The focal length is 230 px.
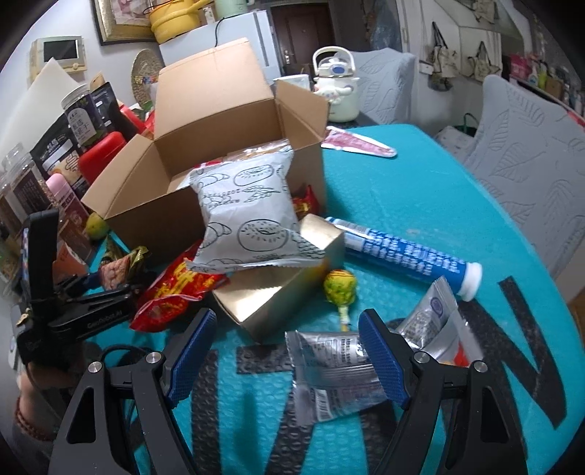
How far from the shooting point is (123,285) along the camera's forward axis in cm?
15.6

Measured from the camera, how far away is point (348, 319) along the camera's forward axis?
6.01 inches

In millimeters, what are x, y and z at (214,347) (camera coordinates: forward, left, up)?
(162, 59, -79)

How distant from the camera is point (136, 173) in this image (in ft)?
0.841

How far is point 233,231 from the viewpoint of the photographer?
0.125 m

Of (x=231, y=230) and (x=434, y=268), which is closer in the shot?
(x=231, y=230)

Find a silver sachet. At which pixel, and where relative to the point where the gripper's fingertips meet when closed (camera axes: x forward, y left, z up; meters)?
[329, 376], offset (-0.005, -0.025, -0.044)

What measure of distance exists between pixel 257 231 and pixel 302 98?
18.4cm

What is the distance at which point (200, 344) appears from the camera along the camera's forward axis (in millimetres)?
87

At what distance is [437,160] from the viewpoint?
268 millimetres

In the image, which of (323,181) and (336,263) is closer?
(336,263)

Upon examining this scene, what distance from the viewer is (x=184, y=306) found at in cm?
15.4

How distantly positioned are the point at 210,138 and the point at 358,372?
405 mm

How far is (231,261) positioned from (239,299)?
2.5cm

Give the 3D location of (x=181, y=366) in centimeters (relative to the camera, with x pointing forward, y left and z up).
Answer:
(6.7, 3.8, -4.2)

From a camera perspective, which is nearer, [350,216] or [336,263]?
[336,263]

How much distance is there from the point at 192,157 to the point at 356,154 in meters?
0.291

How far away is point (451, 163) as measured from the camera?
0.257 m
